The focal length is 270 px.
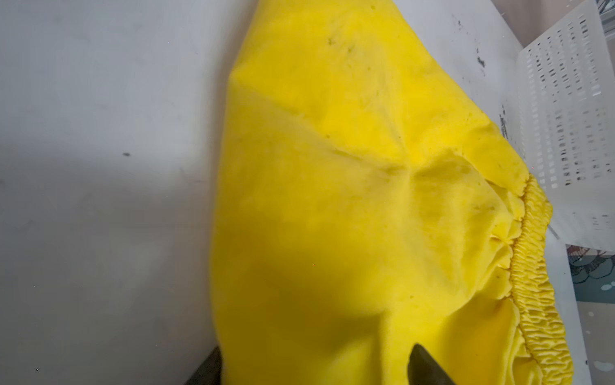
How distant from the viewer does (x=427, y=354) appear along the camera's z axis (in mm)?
84

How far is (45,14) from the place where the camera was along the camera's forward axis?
3.30 inches

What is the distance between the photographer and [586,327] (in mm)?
532

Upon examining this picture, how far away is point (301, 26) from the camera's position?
0.376 feet

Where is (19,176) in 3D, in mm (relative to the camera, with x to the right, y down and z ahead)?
(-75, -4, 75)

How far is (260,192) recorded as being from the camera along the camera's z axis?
0.319ft

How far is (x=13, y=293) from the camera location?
0.232 feet

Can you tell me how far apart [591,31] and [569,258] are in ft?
1.383

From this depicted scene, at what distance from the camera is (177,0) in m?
0.109

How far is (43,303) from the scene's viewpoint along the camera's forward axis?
0.241 ft

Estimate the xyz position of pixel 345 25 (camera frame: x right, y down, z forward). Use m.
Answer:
(0.017, -0.070, 0.125)

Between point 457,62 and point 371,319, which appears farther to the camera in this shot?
point 457,62

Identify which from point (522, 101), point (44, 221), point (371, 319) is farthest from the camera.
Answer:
point (522, 101)

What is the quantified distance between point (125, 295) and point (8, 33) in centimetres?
7.4

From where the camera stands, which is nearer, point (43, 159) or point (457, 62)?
point (43, 159)

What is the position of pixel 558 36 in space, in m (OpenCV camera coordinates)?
(0.386, -0.223, 0.415)

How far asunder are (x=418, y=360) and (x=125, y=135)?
0.376 feet

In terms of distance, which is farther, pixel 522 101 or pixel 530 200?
pixel 522 101

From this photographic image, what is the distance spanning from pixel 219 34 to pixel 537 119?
1.581ft

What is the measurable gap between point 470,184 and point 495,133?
63mm

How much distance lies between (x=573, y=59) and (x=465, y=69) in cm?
21.2

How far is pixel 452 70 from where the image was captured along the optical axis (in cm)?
28.6

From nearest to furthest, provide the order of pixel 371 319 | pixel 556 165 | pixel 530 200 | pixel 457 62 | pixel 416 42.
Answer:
pixel 371 319, pixel 416 42, pixel 530 200, pixel 457 62, pixel 556 165
